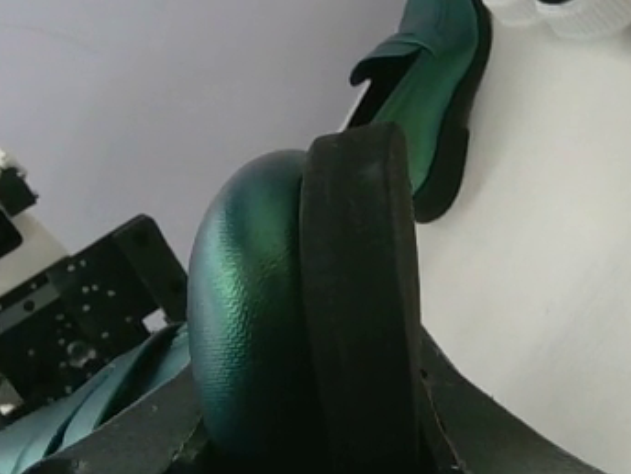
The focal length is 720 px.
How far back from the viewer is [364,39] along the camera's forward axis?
925 mm

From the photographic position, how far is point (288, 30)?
89.7 centimetres

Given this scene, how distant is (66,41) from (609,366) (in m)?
0.70

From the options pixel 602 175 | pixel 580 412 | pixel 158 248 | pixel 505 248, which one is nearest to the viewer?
pixel 158 248

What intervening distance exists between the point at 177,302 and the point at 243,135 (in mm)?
589

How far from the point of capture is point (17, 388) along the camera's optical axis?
1.240 ft

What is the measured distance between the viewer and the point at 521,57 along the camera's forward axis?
627mm

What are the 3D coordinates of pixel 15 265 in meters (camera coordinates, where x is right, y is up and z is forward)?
(-0.158, -0.015, 0.383)

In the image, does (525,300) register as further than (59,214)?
No

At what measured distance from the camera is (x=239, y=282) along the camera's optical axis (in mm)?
84

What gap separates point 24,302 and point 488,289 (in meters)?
0.34

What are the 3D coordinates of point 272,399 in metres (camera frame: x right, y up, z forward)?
(-0.005, -0.019, 0.083)

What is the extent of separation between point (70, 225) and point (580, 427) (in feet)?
2.36

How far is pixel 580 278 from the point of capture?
18.70 inches

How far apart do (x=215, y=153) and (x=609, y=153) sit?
57.0cm

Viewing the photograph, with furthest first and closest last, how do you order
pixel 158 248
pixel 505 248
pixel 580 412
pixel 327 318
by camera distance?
pixel 505 248
pixel 580 412
pixel 158 248
pixel 327 318

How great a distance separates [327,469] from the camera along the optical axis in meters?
0.09

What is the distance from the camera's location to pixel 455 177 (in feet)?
2.08

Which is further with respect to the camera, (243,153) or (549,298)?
(243,153)

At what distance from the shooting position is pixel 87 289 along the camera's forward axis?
15.13 inches

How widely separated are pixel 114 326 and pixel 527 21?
1.262ft

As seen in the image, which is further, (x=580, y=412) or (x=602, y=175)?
(x=602, y=175)

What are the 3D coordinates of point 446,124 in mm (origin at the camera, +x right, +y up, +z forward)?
(118, 101, 643)
